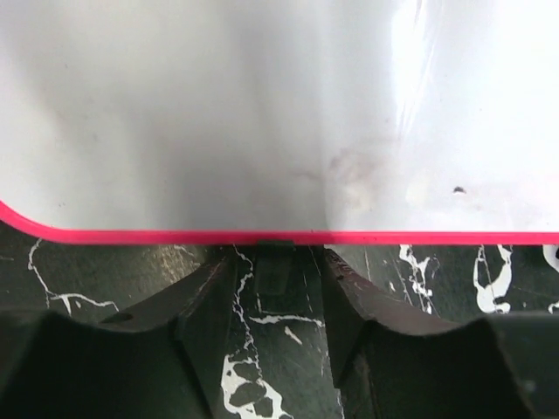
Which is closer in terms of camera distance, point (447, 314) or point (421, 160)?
point (421, 160)

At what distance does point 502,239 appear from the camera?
12.0cm

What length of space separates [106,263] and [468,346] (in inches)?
5.76

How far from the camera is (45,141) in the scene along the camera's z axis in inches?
4.62

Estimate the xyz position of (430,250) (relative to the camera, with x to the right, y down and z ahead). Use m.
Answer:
(0.070, 0.018, 0.159)

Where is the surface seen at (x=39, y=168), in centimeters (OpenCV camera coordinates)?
(-8.5, -1.6, 11.9)

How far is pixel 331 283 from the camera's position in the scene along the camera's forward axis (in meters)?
0.121

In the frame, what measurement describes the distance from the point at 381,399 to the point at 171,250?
109 mm

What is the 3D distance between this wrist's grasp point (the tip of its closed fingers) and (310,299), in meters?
0.027

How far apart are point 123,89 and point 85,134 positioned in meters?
0.022

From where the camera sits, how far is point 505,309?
0.543ft

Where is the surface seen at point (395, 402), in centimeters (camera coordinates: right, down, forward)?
(2.1, 3.5, 6.3)

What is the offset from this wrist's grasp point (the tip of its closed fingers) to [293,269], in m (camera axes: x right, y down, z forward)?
(0.008, 0.006, 0.006)

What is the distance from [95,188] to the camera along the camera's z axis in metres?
0.122

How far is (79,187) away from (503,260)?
18.8 centimetres

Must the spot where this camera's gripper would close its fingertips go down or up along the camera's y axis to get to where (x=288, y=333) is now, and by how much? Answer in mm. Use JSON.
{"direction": "down", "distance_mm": 37}

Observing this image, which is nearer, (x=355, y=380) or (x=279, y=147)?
(x=355, y=380)

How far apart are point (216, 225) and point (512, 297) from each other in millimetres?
148

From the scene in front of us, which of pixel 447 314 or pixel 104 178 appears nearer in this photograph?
pixel 104 178

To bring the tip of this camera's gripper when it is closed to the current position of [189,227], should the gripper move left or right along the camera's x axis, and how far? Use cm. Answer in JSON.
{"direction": "left", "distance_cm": 3.1}

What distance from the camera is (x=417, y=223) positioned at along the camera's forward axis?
0.119 meters

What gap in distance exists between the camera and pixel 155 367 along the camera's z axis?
5.8 cm

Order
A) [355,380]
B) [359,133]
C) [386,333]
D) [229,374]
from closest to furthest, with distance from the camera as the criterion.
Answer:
[386,333]
[355,380]
[359,133]
[229,374]

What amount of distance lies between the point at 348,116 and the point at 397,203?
1.39 inches

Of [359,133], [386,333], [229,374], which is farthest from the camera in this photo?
[229,374]

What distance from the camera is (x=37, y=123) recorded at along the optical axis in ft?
0.379

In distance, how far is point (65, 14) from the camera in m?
0.103
